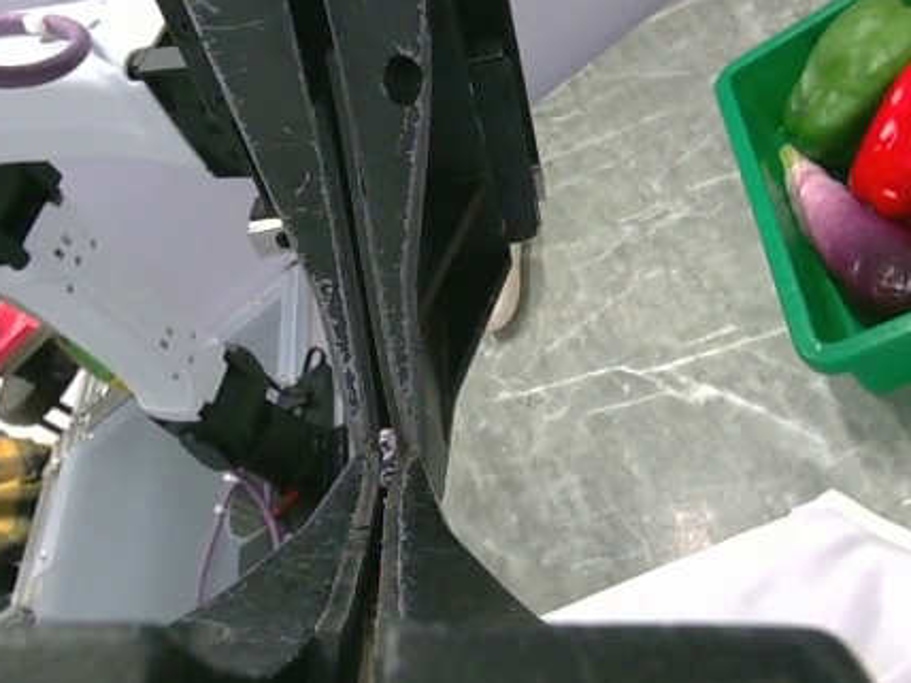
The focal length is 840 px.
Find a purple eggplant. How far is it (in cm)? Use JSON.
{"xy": [871, 245], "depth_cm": 42.1}
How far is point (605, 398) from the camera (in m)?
0.551
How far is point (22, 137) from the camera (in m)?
0.359
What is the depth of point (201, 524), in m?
0.824
